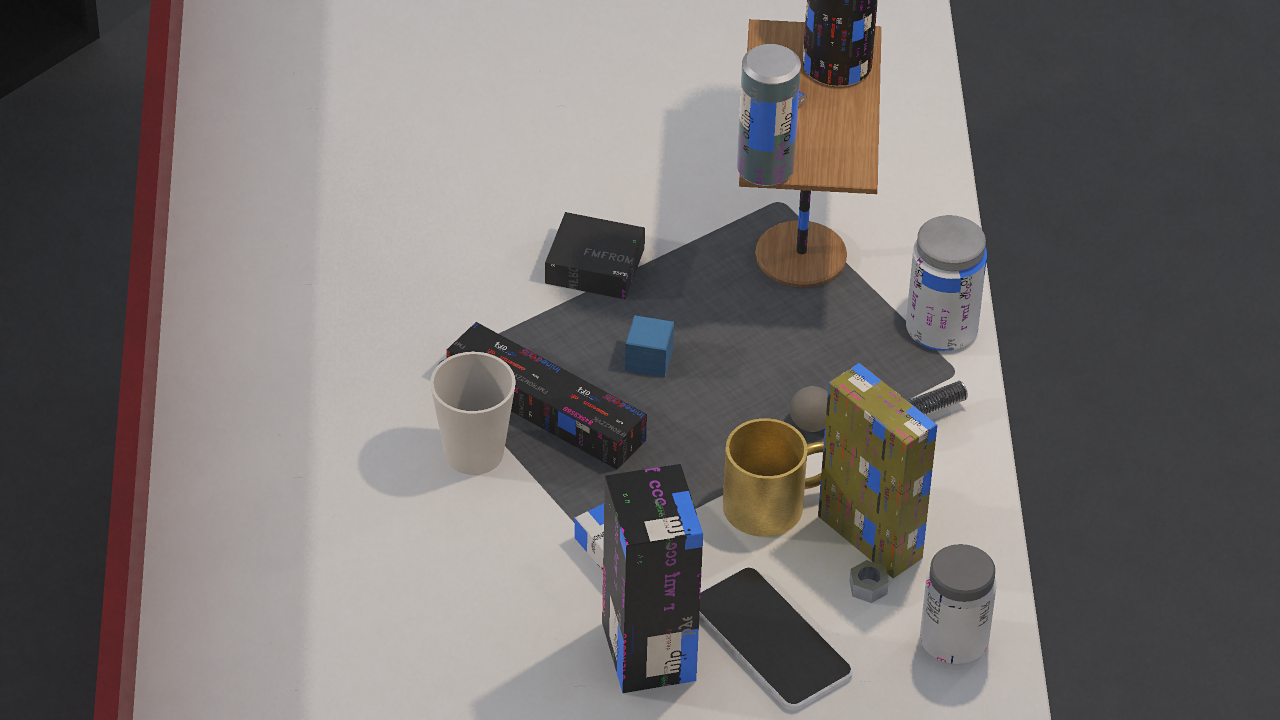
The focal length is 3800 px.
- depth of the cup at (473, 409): 3.53 metres
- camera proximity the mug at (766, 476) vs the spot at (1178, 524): The mug at (766, 476)
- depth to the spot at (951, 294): 3.57 metres
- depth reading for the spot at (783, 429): 3.46 metres
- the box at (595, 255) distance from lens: 3.67 metres
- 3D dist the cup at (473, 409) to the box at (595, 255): 0.23 metres
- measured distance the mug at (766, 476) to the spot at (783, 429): 0.07 metres
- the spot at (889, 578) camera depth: 3.43 metres
